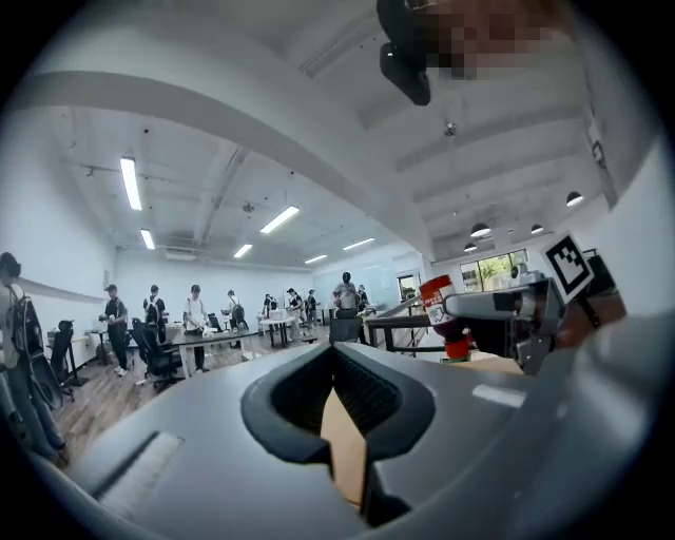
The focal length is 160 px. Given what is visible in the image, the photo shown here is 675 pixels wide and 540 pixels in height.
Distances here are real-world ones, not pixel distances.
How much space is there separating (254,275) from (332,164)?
20.290 feet

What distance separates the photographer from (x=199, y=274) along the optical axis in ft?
15.016

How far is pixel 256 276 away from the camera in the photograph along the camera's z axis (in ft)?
20.555

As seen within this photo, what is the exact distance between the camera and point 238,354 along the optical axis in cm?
344.8

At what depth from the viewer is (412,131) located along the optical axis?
222.9 cm

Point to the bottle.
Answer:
(440, 309)

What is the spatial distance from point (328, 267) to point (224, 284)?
162.07 inches

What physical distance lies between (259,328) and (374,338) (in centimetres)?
612.6

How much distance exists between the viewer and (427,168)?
10.452 feet

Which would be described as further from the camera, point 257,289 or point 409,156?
point 257,289

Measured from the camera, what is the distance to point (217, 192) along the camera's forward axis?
267.3cm

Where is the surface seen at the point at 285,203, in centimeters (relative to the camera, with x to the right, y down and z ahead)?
(-128.7, -168.0, 380.9)

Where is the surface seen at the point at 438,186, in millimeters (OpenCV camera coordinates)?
(2925, -2354, 3785)

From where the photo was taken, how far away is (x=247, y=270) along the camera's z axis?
6003 mm

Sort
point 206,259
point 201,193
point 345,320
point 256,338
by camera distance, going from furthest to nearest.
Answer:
point 256,338, point 206,259, point 201,193, point 345,320

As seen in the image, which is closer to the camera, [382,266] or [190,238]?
[190,238]

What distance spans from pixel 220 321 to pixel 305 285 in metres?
3.690

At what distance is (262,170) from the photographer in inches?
104.68
